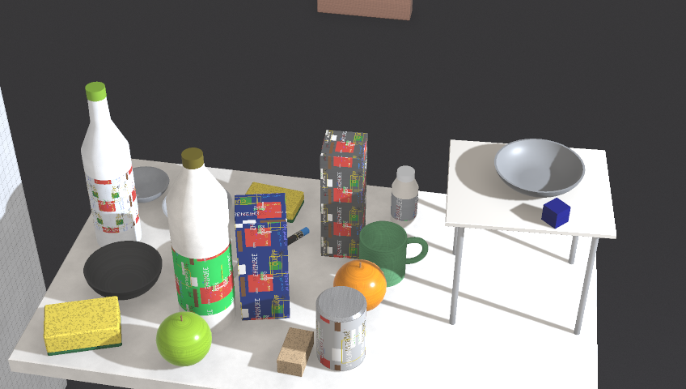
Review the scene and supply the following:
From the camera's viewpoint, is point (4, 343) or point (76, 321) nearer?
point (76, 321)

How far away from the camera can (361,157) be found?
1672 mm

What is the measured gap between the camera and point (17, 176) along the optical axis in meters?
2.10

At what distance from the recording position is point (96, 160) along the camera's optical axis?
1.70 metres

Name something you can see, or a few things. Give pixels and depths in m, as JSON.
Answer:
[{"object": "box", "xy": [295, 352], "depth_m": 1.594}, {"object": "bowl", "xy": [539, 167], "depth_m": 1.630}]

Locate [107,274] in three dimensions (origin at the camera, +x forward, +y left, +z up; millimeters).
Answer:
(1755, 383, -130)

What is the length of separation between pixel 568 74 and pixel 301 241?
194.9cm

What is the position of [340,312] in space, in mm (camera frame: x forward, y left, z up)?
(1544, 4, -168)

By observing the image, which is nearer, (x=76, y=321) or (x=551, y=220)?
(x=551, y=220)

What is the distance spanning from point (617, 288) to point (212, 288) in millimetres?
1448

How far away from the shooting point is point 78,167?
3.13m

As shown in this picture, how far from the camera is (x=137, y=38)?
3.71 m

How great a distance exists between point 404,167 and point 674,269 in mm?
1257

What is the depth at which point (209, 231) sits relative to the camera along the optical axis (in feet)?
5.05

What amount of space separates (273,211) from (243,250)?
0.244 ft

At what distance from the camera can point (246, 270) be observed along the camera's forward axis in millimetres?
1619

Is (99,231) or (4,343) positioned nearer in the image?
(99,231)

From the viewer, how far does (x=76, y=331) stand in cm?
160.8
